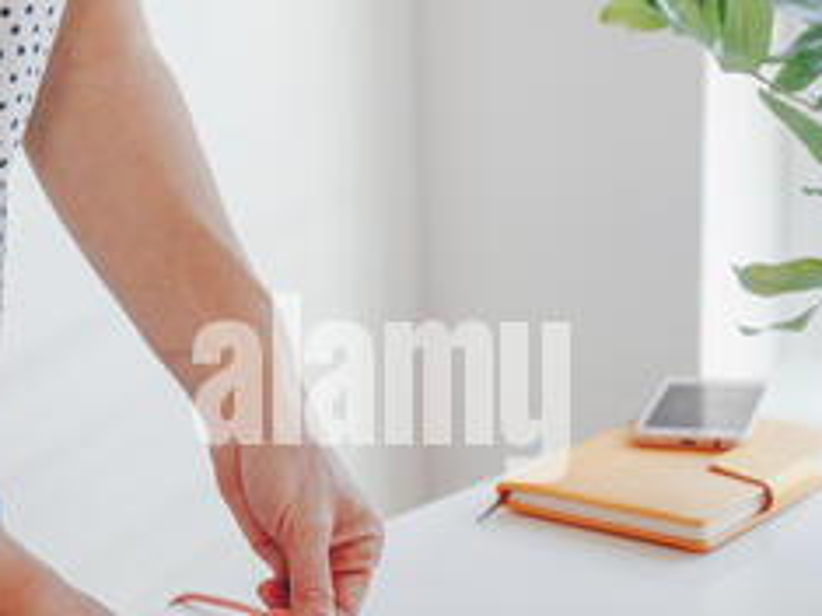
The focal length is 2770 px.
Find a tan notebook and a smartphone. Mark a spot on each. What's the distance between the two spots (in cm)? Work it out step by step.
Tan notebook: at (680, 484), depth ≈ 174.7 cm
Smartphone: at (701, 414), depth ≈ 187.5 cm
Gap across the image ≈ 5.3 cm
Depth gap = 187.5 - 174.7 = 12.8 cm
Straight-line distance = √(gap across the image² + depth gap²) = √(5.3² + 12.8²) = 13.9 cm
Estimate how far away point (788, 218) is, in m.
2.493
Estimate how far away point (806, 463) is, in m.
1.794
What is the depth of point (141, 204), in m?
1.614
